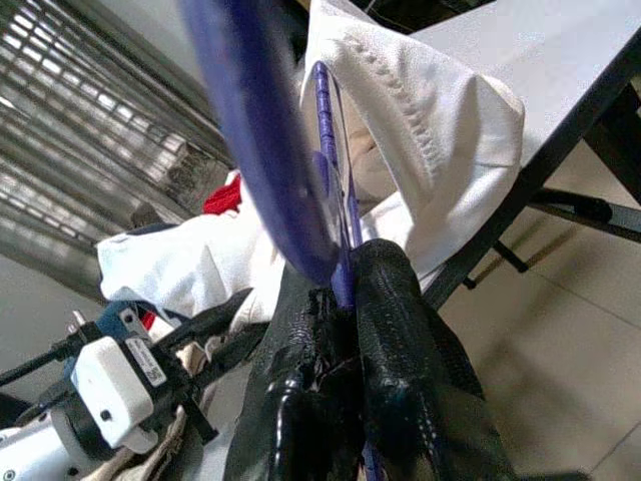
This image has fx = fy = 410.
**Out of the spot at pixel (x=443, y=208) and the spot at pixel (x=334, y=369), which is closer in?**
The spot at pixel (x=334, y=369).

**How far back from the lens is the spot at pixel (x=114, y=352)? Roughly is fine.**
Approx. 216 mm.

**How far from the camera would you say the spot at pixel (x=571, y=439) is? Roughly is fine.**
Approx. 757 mm.

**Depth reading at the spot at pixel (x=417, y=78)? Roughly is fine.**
Approx. 167 mm.

